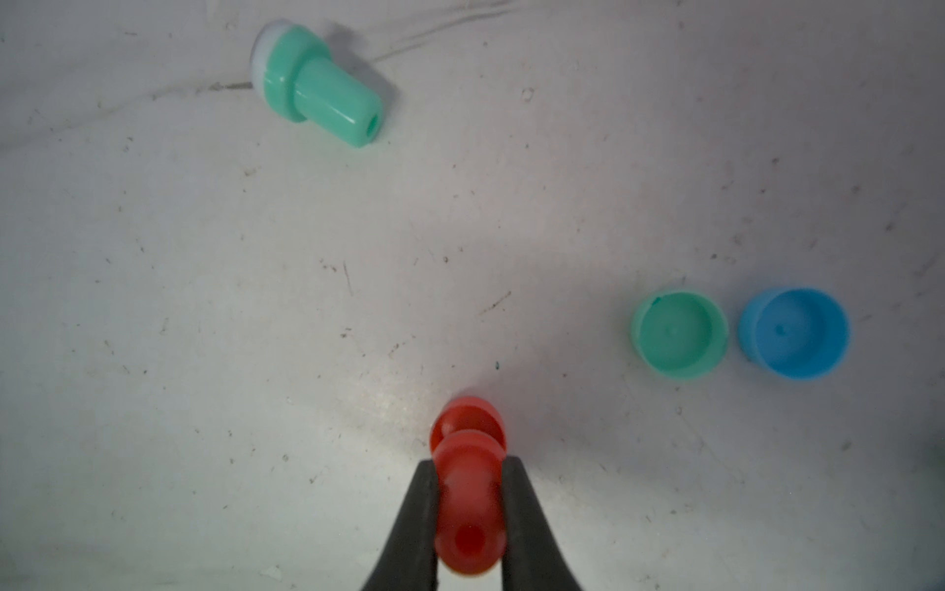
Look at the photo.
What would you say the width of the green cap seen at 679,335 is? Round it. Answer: 1 inch.
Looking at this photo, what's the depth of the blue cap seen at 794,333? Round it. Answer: 4 inches.
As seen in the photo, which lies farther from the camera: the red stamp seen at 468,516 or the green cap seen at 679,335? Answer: The green cap.
